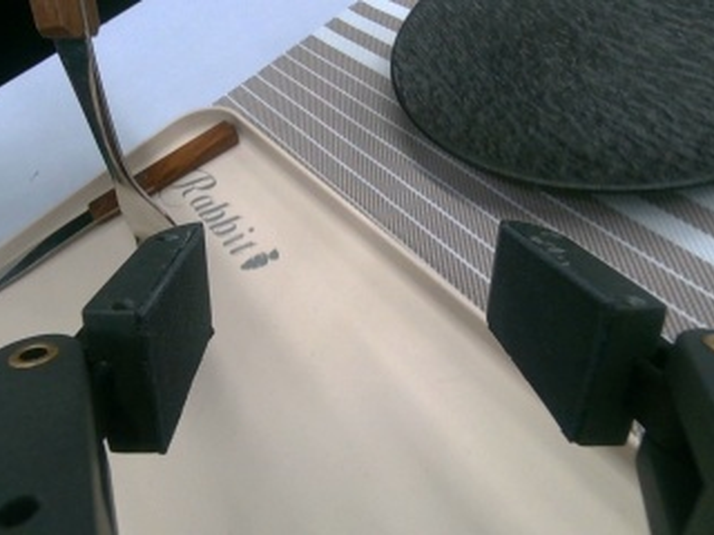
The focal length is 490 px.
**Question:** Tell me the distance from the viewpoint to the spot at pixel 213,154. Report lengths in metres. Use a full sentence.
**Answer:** The spot at pixel 213,154 appears at a camera distance of 0.285 metres.

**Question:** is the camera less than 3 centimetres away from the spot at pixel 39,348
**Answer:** No

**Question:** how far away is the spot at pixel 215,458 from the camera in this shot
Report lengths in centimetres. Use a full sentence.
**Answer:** The spot at pixel 215,458 is at a depth of 19.2 centimetres.

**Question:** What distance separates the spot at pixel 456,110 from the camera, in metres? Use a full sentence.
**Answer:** The spot at pixel 456,110 has a depth from the camera of 0.248 metres.

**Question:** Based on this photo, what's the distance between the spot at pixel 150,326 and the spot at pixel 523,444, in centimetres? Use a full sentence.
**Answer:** The distance separating the spot at pixel 150,326 and the spot at pixel 523,444 is roughly 14.6 centimetres.

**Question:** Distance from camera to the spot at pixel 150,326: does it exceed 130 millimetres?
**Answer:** No

